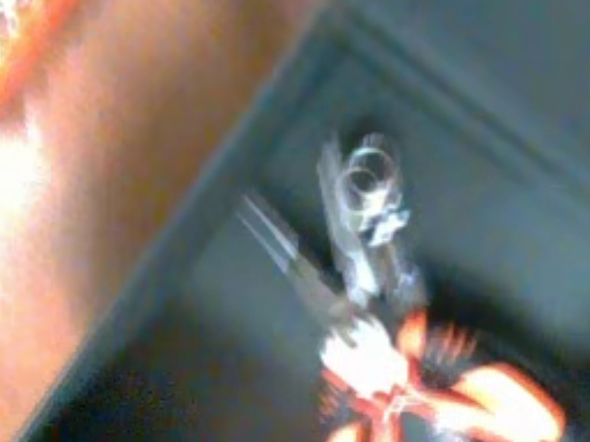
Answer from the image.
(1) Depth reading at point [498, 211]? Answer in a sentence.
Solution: It's roughly 0.275 m from the lens.
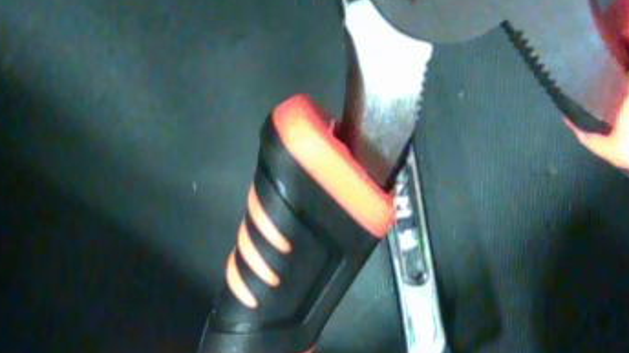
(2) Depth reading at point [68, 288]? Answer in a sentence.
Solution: It's roughly 0.156 m from the lens.
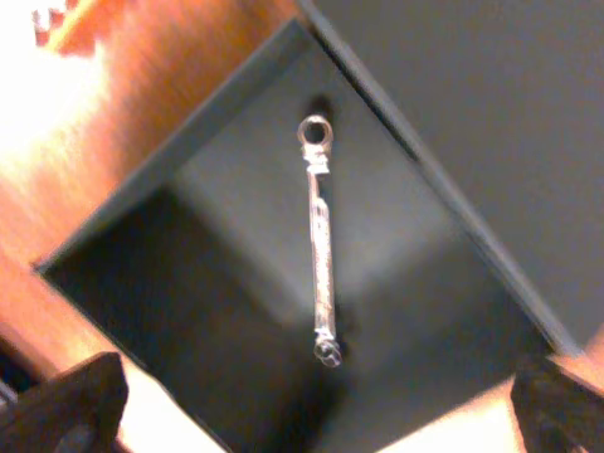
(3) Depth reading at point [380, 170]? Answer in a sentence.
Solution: It's roughly 0.246 m from the lens.
